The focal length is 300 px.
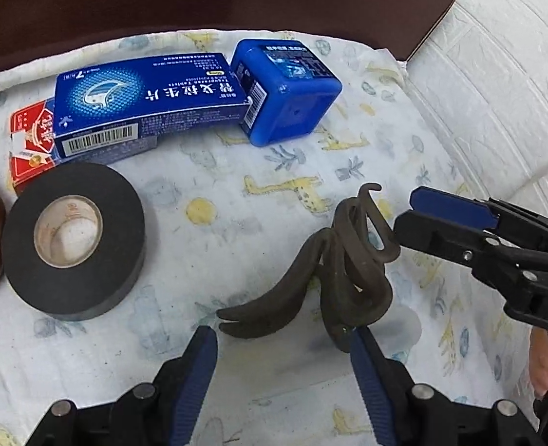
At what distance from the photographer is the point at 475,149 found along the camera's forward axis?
326 mm

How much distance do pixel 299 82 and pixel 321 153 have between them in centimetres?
6.7

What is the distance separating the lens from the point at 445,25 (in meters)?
0.291

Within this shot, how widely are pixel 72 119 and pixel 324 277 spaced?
0.151 meters

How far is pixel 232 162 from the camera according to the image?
179 millimetres

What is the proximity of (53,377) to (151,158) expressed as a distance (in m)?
0.127

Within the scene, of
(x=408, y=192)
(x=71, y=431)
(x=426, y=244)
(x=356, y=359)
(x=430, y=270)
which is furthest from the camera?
(x=408, y=192)

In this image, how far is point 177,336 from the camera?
0.407 feet

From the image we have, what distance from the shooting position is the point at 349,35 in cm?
26.9

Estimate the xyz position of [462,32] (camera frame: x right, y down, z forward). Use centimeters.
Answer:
(24.0, -26.3, 27.7)

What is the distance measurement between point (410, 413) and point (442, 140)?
0.400 m

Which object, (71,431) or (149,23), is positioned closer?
(71,431)

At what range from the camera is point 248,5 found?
0.196 m

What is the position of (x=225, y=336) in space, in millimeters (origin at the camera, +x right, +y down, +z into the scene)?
(-23, 53, 132)

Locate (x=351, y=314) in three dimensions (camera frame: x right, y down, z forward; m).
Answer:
(0.037, 0.043, 0.134)

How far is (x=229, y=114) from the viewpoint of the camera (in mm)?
160

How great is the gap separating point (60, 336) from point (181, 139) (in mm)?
129

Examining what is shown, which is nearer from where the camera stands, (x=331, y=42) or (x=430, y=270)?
(x=430, y=270)

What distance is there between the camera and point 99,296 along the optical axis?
105 mm

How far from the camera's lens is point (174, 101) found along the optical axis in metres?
0.141

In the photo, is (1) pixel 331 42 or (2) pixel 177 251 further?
(1) pixel 331 42

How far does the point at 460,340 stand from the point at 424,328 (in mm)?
45

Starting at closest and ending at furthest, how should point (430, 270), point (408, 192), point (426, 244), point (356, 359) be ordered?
point (356, 359), point (426, 244), point (430, 270), point (408, 192)
